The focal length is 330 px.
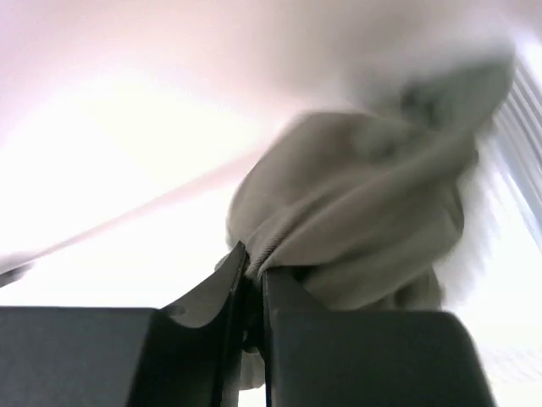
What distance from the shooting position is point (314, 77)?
38.7 centimetres

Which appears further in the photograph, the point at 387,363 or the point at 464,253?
the point at 464,253

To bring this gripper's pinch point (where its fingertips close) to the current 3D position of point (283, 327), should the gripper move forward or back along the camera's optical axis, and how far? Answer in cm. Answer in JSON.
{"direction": "back", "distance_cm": 11.6}

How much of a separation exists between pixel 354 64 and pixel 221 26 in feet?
0.515

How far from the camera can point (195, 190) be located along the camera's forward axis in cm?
59.9

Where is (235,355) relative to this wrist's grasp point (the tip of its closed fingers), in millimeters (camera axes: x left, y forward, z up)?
(3, -62, -22)

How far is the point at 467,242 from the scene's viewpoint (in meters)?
0.394

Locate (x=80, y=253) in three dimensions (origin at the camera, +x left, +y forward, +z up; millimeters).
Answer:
(418, 722, -97)

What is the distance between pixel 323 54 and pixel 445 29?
13.2 centimetres

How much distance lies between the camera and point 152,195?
0.594 meters

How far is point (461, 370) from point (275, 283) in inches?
2.61

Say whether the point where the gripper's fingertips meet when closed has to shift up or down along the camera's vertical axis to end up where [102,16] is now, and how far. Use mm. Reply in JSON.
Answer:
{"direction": "up", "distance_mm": 184}

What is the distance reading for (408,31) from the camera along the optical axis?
348 millimetres

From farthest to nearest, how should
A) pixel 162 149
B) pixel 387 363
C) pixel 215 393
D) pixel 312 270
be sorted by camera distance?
1. pixel 162 149
2. pixel 312 270
3. pixel 215 393
4. pixel 387 363

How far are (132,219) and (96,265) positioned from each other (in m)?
0.138

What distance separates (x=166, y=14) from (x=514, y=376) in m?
0.513

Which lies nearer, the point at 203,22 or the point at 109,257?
the point at 203,22

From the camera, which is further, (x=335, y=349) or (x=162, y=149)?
(x=162, y=149)

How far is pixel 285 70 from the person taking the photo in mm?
373

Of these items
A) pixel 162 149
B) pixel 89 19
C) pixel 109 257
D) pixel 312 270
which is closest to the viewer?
pixel 312 270

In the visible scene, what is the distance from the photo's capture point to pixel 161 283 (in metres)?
0.607

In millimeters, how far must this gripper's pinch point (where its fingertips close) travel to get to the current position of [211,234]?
441

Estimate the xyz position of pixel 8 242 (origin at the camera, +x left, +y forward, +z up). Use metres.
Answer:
(0.542, 0.675, -0.070)

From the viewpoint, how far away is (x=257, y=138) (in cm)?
48.7

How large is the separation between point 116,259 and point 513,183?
67.8 cm

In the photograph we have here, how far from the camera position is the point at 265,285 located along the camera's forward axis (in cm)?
9.3

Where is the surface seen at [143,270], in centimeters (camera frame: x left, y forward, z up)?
(24.4, 63.2, -11.7)
